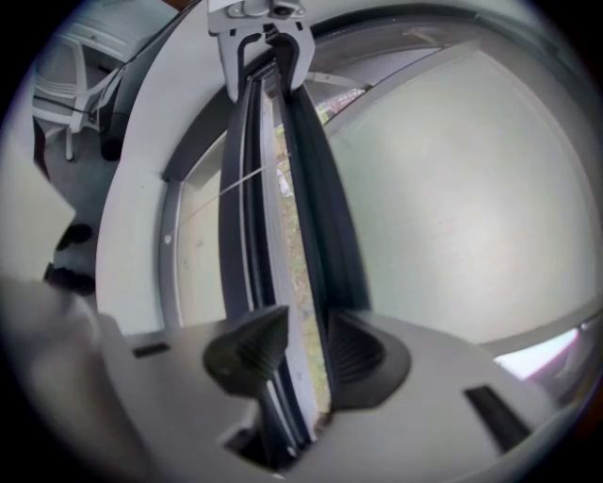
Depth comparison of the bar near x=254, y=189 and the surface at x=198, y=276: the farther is the surface at x=198, y=276.
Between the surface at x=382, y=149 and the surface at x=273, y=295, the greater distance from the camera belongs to the surface at x=382, y=149.
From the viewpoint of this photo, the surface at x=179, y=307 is 20.1 in away.
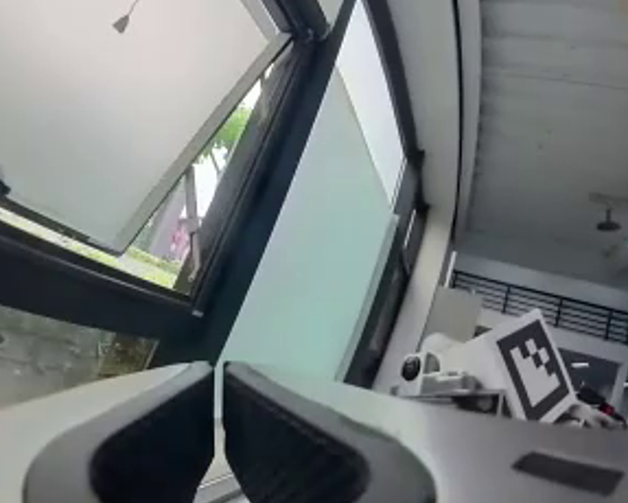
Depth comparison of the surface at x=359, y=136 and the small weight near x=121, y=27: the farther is the surface at x=359, y=136.
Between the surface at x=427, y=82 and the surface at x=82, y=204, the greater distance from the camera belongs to the surface at x=427, y=82.
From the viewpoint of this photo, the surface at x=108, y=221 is 28.3 in away.
